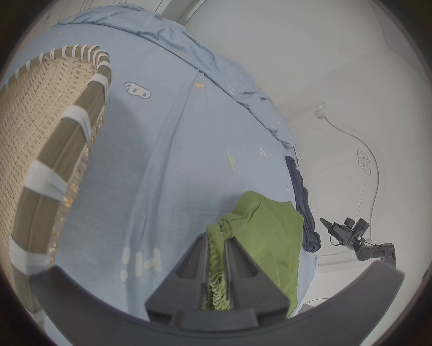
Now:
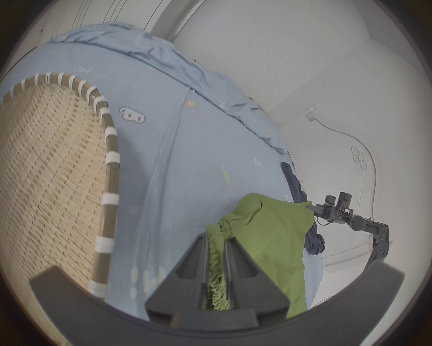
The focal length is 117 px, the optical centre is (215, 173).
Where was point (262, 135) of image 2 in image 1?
[269, 127]
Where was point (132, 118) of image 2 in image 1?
[137, 93]
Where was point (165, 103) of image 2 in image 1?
[172, 82]
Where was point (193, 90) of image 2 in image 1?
[202, 73]
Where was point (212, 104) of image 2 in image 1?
[221, 89]
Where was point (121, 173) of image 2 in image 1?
[120, 145]
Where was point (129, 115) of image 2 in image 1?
[135, 90]
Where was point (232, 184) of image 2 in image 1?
[236, 170]
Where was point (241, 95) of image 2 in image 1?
[251, 83]
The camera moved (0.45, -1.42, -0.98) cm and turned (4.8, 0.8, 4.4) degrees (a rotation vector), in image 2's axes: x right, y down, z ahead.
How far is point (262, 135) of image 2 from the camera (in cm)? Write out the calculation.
Same point in image 1: (269, 127)
Lens distortion: too large to triangulate
Estimated depth ~ 61.2 cm
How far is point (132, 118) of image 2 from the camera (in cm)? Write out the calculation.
Same point in image 1: (137, 93)
Lens distortion: too large to triangulate
Estimated depth ~ 16.7 cm
